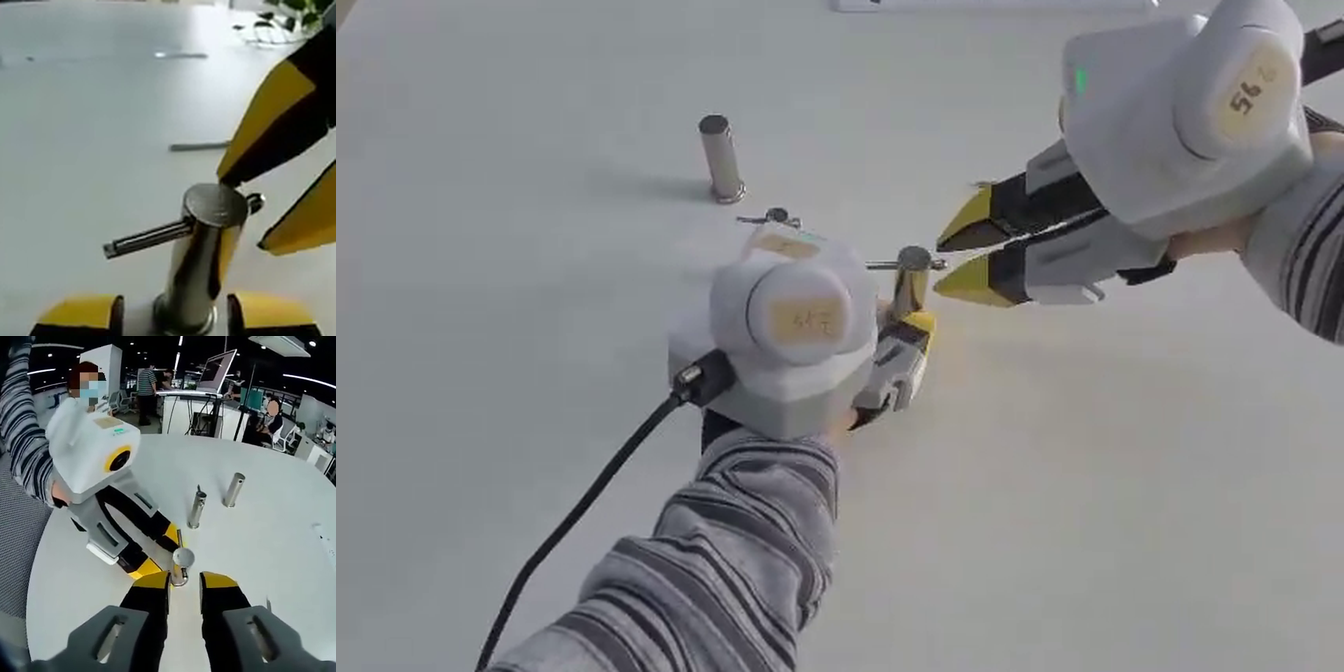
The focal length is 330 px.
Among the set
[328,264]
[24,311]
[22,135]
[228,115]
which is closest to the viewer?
[24,311]

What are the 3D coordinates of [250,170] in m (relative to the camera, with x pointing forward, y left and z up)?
(0.112, -0.028, -0.001)

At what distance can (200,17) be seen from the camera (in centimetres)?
82.6

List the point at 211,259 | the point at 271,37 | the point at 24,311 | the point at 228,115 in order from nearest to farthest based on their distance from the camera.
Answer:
the point at 211,259, the point at 24,311, the point at 228,115, the point at 271,37

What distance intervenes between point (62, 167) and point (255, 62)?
0.40 meters

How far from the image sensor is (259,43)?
0.65 metres

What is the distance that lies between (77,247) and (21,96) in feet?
0.62

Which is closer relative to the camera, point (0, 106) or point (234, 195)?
point (234, 195)

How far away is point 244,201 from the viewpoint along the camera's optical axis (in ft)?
0.33

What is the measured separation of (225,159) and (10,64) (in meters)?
0.34

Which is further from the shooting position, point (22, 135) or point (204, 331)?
point (22, 135)

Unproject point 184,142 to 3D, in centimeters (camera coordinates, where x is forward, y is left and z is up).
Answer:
(25.6, -1.3, 2.0)

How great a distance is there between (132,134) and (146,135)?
0.036 ft

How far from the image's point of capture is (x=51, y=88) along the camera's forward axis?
308mm

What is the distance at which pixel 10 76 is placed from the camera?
1.067ft

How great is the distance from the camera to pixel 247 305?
9.5 centimetres

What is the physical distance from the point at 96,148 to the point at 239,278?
13.3 cm

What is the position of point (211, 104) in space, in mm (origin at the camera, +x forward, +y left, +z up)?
(327, -43, 63)

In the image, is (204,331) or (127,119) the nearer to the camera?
(204,331)

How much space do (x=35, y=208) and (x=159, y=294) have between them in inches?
3.30

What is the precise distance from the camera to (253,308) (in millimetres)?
93

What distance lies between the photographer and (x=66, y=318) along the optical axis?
85mm

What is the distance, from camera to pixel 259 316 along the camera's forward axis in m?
0.09
